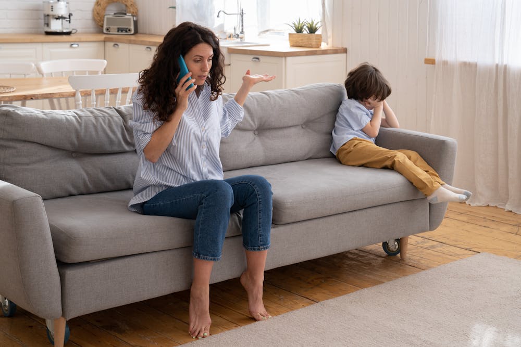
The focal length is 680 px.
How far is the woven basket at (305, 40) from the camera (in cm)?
490.6
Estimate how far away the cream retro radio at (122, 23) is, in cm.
640.2
